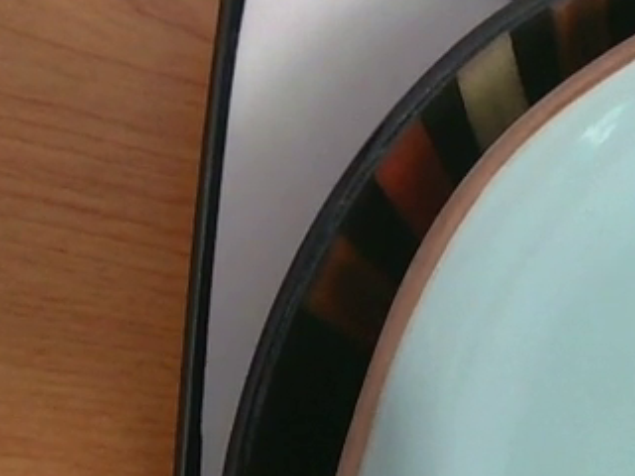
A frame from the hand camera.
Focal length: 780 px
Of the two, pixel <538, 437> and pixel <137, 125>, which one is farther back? Pixel <137, 125>
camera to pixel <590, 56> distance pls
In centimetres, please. Approximately 12.6 cm
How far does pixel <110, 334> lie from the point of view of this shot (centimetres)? Approximately 13.5 cm
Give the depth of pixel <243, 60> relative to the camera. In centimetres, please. Approximately 12.4 cm
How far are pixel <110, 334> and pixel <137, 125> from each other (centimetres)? Approximately 3.7 cm
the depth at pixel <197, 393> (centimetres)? Approximately 12.0 cm
